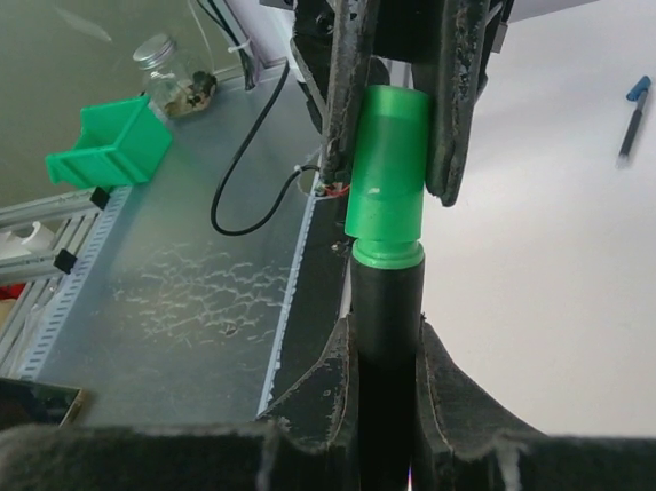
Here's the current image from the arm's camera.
Q1. How much distance lies between the green bin at x=113, y=159 and the green cap at x=382, y=223, point to point? A rough figure will do.
A1. 77 centimetres.

Q2. The green cap at x=382, y=223 length? A rough figure will do.
A2. 4 centimetres.

